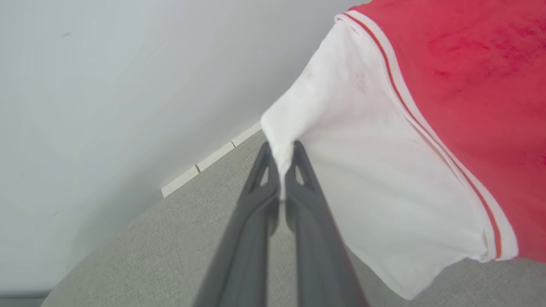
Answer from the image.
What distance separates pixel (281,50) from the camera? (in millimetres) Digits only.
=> 474
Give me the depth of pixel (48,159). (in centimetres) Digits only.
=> 45.6
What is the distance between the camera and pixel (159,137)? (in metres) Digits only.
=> 0.517
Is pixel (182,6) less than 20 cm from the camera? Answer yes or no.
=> no
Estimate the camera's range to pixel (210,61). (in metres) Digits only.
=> 0.437
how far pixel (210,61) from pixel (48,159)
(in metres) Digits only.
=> 0.294
